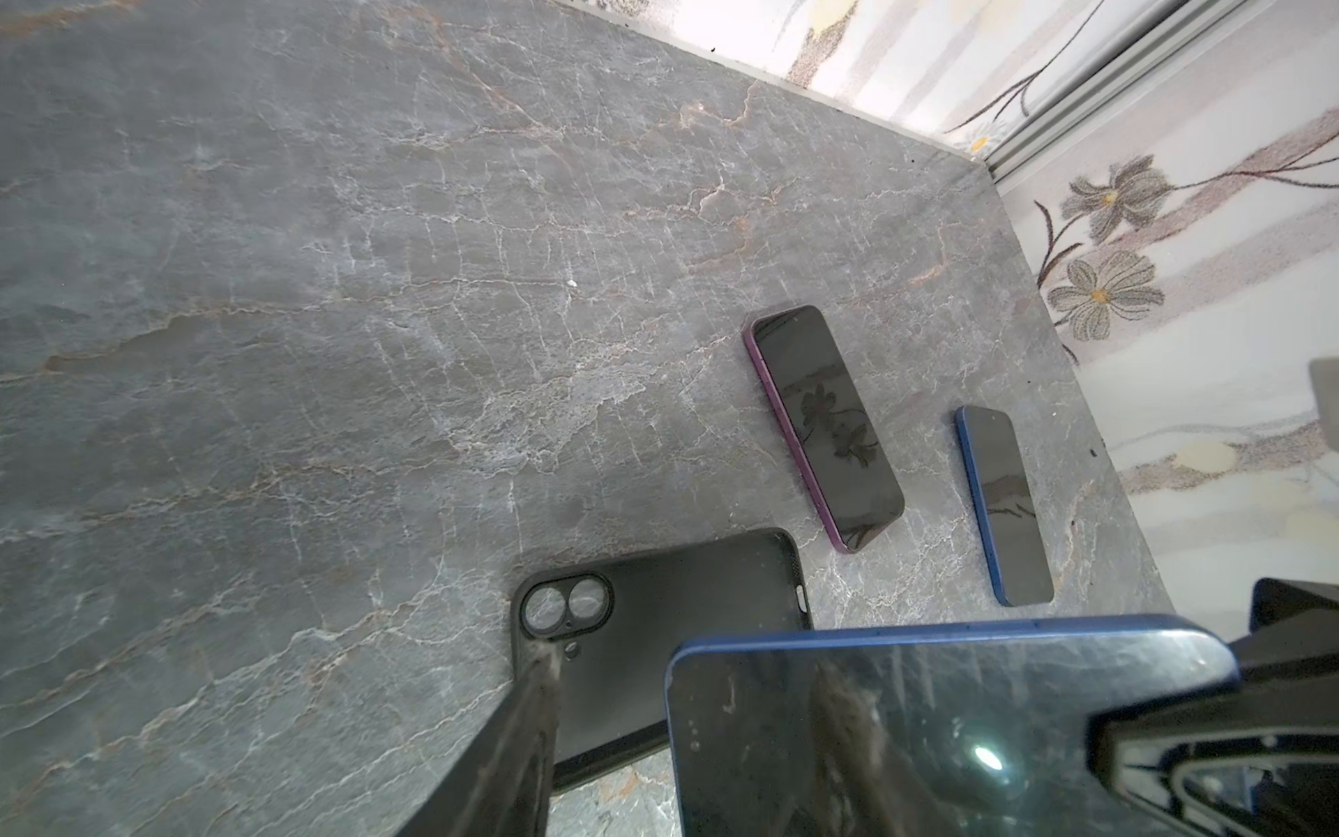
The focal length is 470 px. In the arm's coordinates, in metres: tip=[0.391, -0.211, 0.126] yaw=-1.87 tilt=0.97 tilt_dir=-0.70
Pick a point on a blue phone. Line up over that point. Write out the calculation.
Blue phone: pixel (923, 730)
Where the gripper would land: (539, 654)
Gap right in the picture ≈ 0.076 m
Gap up in the picture ≈ -0.015 m
Picture right, in the arm's axes = (cos(yaw), sin(yaw)) = (cos(-1.87), sin(-1.87)) = (-0.295, -0.956)
Picture up, in the arm's axes = (-sin(yaw), cos(yaw)) = (0.956, -0.295)
Move = gap right × picture right + gap up × picture up = 0.076 × (-0.295, -0.956) + (-0.015) × (0.956, -0.295) = (-0.037, -0.068) m
Goal = tip + move = (0.391, -0.211) + (-0.037, -0.068) = (0.354, -0.279) m
Length of the move = √((-0.037)² + (-0.068)²) = 0.077 m
Lined up already (within 0.02 m)? 0.077 ≥ 0.02, so no
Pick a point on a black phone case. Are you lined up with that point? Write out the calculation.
Black phone case: pixel (718, 588)
Where the gripper would land: (539, 654)
Gap right in the picture ≈ 0.086 m
Gap up in the picture ≈ 0.024 m
Picture right, in the arm's axes = (cos(yaw), sin(yaw)) = (cos(-1.87), sin(-1.87)) = (-0.295, -0.956)
Picture up, in the arm's axes = (-sin(yaw), cos(yaw)) = (0.956, -0.295)
Move = gap right × picture right + gap up × picture up = 0.086 × (-0.295, -0.956) + 0.024 × (0.956, -0.295) = (-0.002, -0.089) m
Goal = tip + move = (0.391, -0.211) + (-0.002, -0.089) = (0.389, -0.300) m
Length of the move = √((-0.002)² + (-0.089)²) = 0.089 m
Lined up (within 0.02 m)? 0.089 ≥ 0.02, so no
